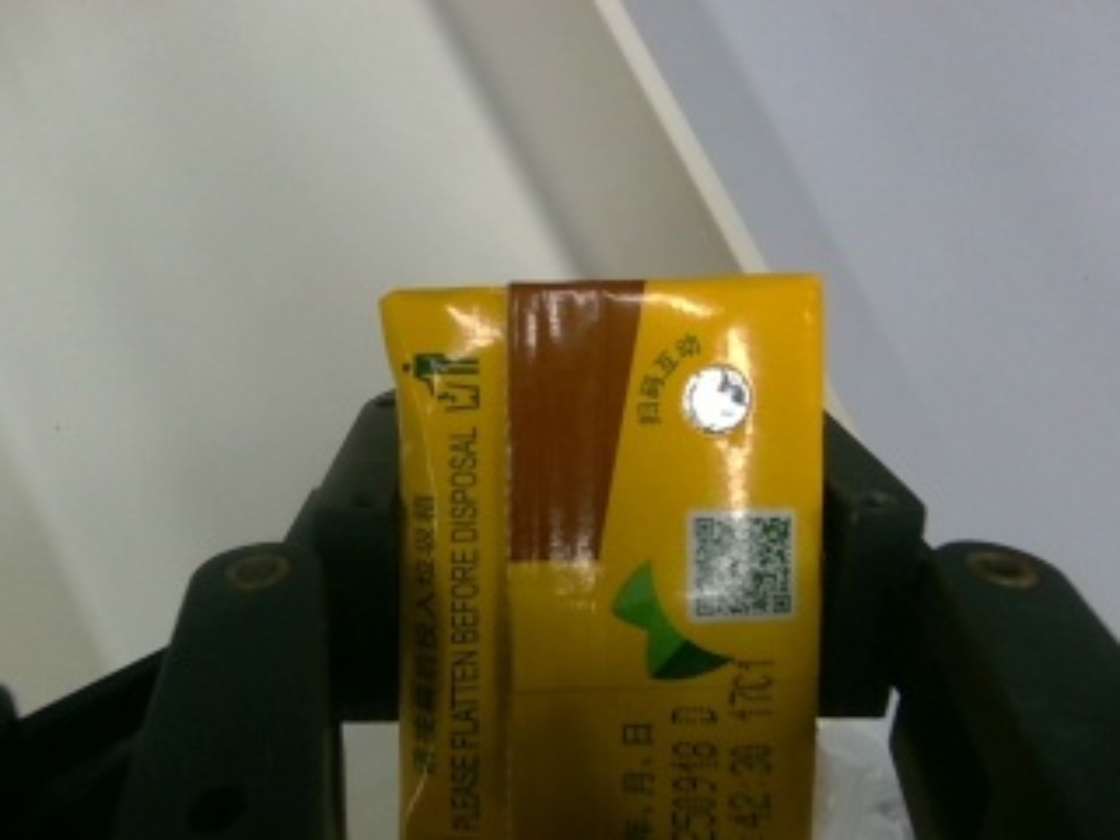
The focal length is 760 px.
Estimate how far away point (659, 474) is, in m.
0.075
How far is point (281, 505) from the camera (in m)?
0.220
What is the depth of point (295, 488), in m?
0.220
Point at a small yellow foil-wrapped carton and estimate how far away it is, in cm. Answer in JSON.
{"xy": [610, 400], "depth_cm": 7.5}
